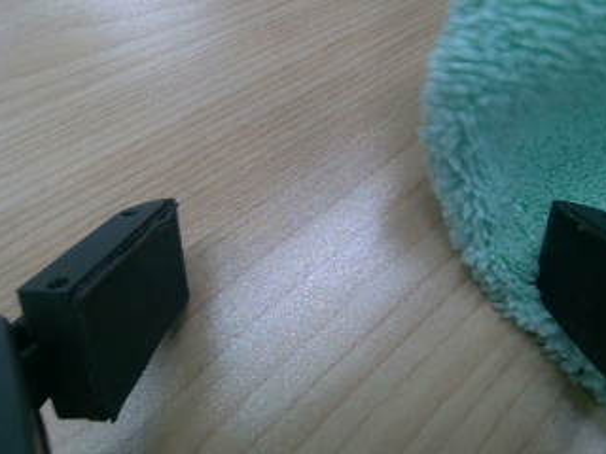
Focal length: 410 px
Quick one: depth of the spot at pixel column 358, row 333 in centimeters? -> I'd say 9.4 centimetres.
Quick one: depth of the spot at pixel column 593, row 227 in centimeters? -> I'd say 7.2 centimetres.
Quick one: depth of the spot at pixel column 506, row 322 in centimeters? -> I'd say 9.1 centimetres.
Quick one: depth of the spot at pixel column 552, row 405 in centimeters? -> I'd say 8.6 centimetres.
